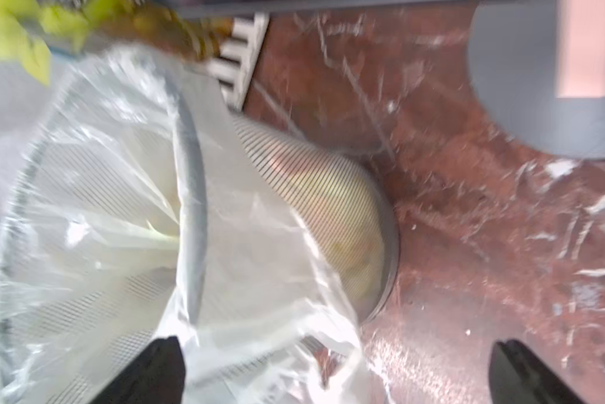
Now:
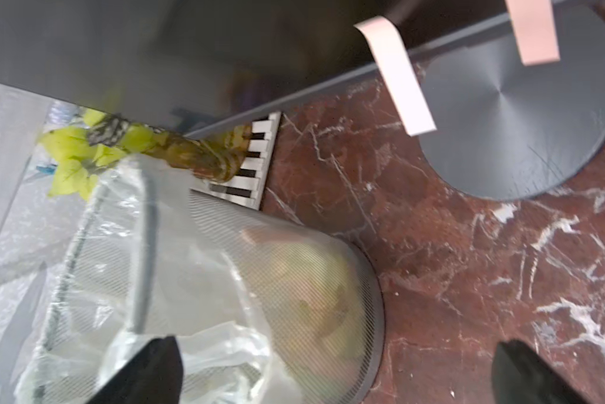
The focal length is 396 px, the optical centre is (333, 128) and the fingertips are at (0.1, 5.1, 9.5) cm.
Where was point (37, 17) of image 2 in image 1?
out of view
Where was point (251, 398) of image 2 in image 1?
[328, 387]
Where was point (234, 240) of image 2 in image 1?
[268, 174]
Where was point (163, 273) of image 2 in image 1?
[220, 239]
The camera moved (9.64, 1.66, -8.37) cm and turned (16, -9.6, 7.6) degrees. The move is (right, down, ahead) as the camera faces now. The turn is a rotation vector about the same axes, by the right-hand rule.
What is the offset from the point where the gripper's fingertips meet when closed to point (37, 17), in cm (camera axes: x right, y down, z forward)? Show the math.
Same point in image 1: out of view, so can't triangulate
Depth ≈ 25.0 cm
Right of the camera ≈ -18.7 cm
Down from the camera ≈ -6.5 cm
From the fingertips = (right, down, depth) - fingertips = (-18.7, -6.5, 25.0) - (0.1, 5.1, 9.5) = (-18.8, -11.6, 15.5) cm
Between the fingers? no
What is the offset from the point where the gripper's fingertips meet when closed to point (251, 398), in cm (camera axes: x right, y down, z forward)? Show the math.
Same point in image 1: (328, 387)
Lens distortion: small
Corrected for the turn = (328, 387) rotated by (-16, 9.6, -7.6) degrees = (457, 588)
Shift in x = 457 - 251 = 206 px
Pixels from centre = 457 - 333 = 124 px
Depth = (focal length * move right - pixels from centre * move ahead) / shift = (396 * 9.64 - 124 * (-8.37)) / 206 = (3817.44 - (-1037.88)) / 206 = 4855.32 / 206 = 23.6 cm
Right of the camera ≈ -4.9 cm
Down from the camera ≈ 15.0 cm
From the fingertips = (right, down, depth) - fingertips = (-4.9, 15.0, 23.6) - (0.1, 5.1, 9.5) = (-5.0, 9.9, 14.1) cm
Between the fingers? no
